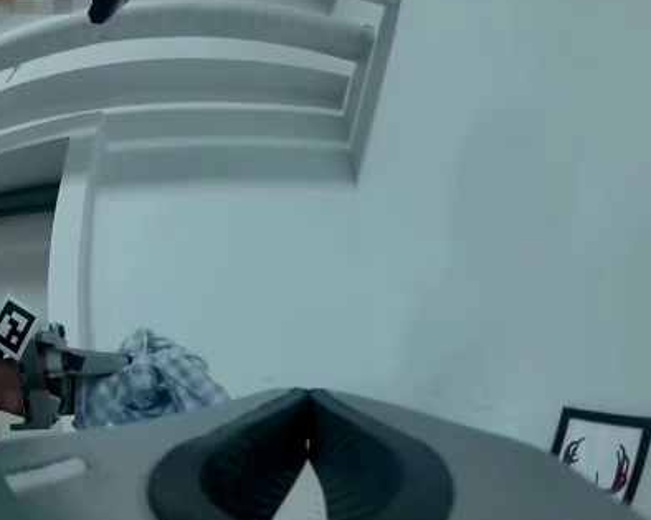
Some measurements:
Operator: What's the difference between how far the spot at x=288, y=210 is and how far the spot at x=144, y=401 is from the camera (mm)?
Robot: 602
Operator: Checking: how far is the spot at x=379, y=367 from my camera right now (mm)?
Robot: 835
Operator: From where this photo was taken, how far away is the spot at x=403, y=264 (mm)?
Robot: 711
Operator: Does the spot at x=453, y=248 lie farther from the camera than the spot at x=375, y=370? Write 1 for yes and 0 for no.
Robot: 0
